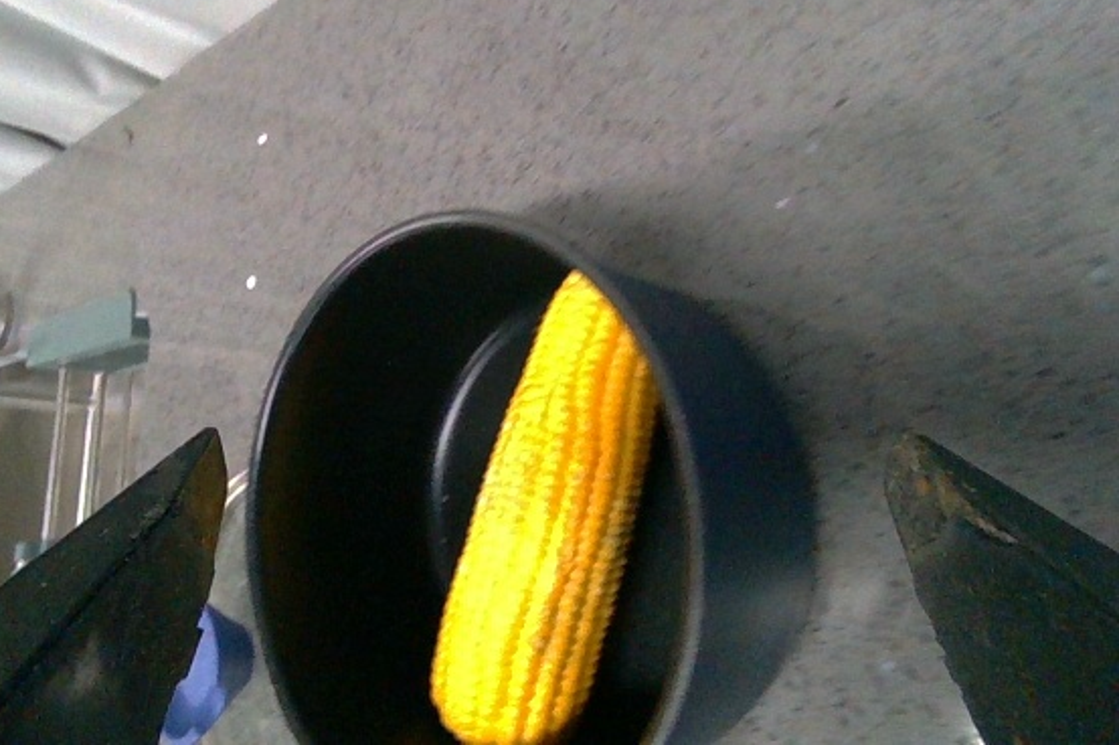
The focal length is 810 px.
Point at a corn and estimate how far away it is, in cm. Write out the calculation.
Pixel: (541, 563)
Edge pixels: (479, 496), (627, 536)
Size in pixels = sqrt((627 - 479)**2 + (536 - 496)**2) = 153 px
Actual size ~ 4.7 cm
Depth = focal length * actual size / size in pixels = 810 * 4.7 / 153 = 24.9 cm
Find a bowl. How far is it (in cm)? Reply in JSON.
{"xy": [397, 371], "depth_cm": 31.1}
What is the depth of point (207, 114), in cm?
55.2
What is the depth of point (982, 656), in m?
0.084
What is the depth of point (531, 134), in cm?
33.8
